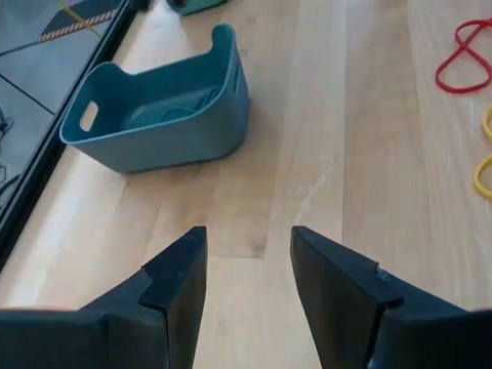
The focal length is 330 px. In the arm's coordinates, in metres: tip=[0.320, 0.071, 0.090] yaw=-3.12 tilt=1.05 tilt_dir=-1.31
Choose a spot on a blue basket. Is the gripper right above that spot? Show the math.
Blue basket: pixel (172, 109)
Where the gripper would land: (310, 323)
Offset right in the image: about -0.098 m
Offset up in the image: about 0.207 m
Image right, in the arm's axes = (cos(yaw), sin(yaw)) = (cos(-3.12), sin(-3.12)) = (-1.000, -0.022)
Image up, in the arm's axes = (-sin(yaw), cos(yaw)) = (0.022, -1.000)
Move = offset right * image right + offset up * image up = -0.098 * (-1.000, -0.022) + 0.207 * (0.022, -1.000) = (0.103, -0.205) m
New position = tip + move = (0.320, 0.071) + (0.103, -0.205) = (0.423, -0.134) m
Distance to move = sqrt(0.103^2 + (-0.205)^2) = 0.229 m
Lined up (within 0.02 m)? 0.229 >= 0.02, so no
